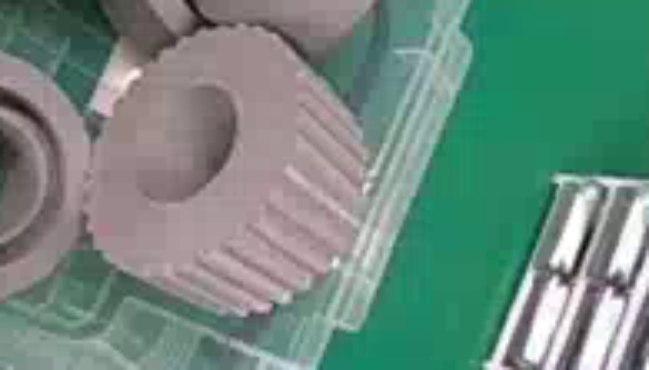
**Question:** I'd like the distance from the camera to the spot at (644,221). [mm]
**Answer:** It's about 535 mm away.

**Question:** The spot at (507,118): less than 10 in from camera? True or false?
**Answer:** false

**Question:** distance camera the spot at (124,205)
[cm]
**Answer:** 26.9 cm.

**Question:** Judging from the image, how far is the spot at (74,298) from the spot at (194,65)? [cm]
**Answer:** The distance is about 14.5 cm.

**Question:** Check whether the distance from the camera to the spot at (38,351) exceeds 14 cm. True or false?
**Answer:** true

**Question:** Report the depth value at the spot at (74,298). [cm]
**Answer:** 34.8 cm, roughly.

